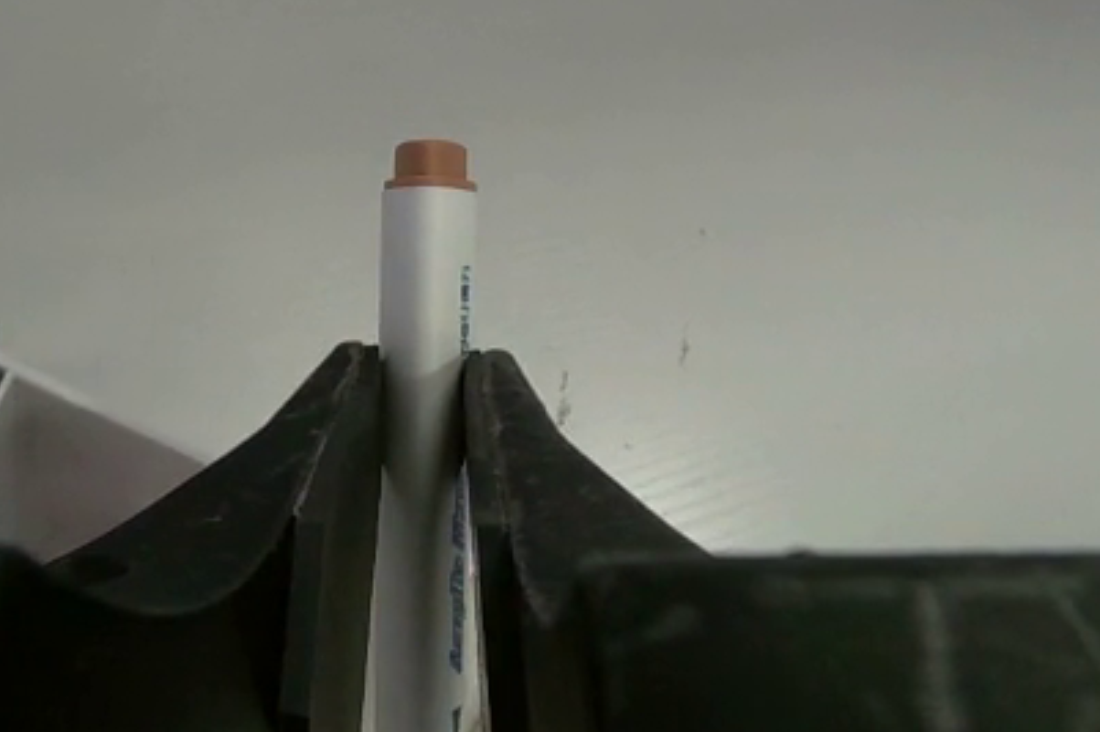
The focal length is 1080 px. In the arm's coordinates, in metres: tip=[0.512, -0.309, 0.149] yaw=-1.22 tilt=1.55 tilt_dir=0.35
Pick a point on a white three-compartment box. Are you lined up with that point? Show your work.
White three-compartment box: pixel (48, 475)
Spot straight below the gripper: (423, 368)
Gap right in the picture ≈ -0.052 m
Gap up in the picture ≈ -0.005 m
Picture right, in the arm's axes = (cos(yaw), sin(yaw)) = (cos(-1.22), sin(-1.22)) = (0.344, -0.939)
Picture up, in the arm's axes = (-sin(yaw), cos(yaw)) = (0.939, 0.344)
Move = gap right × picture right + gap up × picture up = -0.052 × (0.344, -0.939) + (-0.005) × (0.939, 0.344) = (-0.023, 0.047) m
Target = tip + move = (0.512, -0.309) + (-0.023, 0.047) = (0.489, -0.262) m
Distance to move = √((-0.023)² + 0.047²) = 0.052 m
Lined up (within 0.02 m)? 0.052 ≥ 0.02, so no
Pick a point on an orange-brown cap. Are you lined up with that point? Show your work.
Orange-brown cap: pixel (423, 160)
Spot straight below the gripper: (423, 368)
Gap right in the picture ≈ -0.004 m
Gap up in the picture ≈ 0.019 m
Picture right, in the arm's axes = (cos(yaw), sin(yaw)) = (cos(-1.22), sin(-1.22)) = (0.344, -0.939)
Picture up, in the arm's axes = (-sin(yaw), cos(yaw)) = (0.939, 0.344)
Move = gap right × picture right + gap up × picture up = -0.004 × (0.344, -0.939) + 0.019 × (0.939, 0.344) = (0.016, 0.010) m
Target = tip + move = (0.512, -0.309) + (0.016, 0.010) = (0.528, -0.299) m
Distance to move = √(0.016² + 0.010²) = 0.019 m
Lined up (within 0.02 m)? 0.019 < 0.02, so yes
